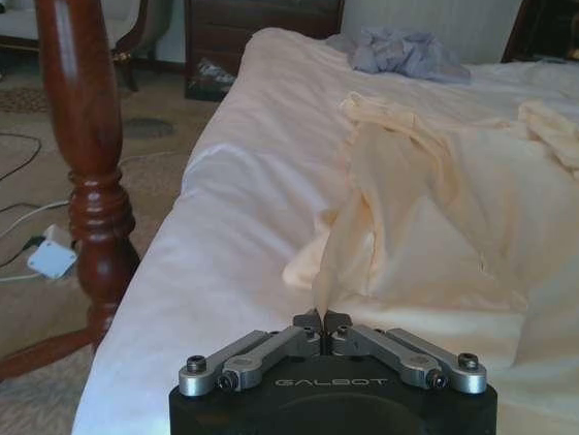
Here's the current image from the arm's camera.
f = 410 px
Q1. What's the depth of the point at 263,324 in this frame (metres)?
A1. 0.29 m.

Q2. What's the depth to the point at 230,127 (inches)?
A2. 25 in.

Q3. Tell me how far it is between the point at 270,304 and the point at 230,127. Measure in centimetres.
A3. 39 cm.

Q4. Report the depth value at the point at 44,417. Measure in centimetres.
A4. 84 cm.

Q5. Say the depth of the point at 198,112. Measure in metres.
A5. 2.79 m.

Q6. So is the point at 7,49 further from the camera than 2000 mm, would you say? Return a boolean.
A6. True

